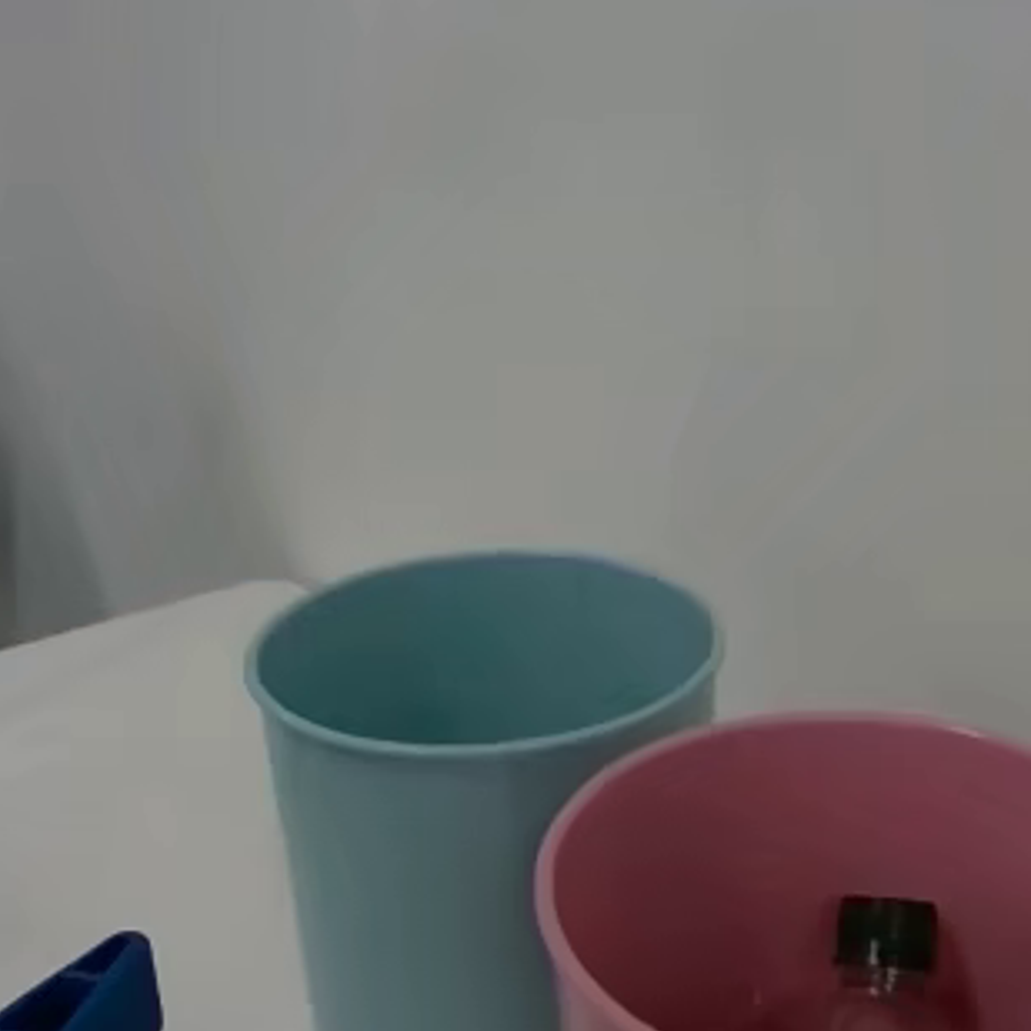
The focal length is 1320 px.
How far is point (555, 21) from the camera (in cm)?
64.9
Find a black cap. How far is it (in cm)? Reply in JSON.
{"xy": [859, 929], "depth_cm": 38.9}
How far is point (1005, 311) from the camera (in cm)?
50.0
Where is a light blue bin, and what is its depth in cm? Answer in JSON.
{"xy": [422, 759], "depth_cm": 38.2}
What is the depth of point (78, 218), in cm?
123.6
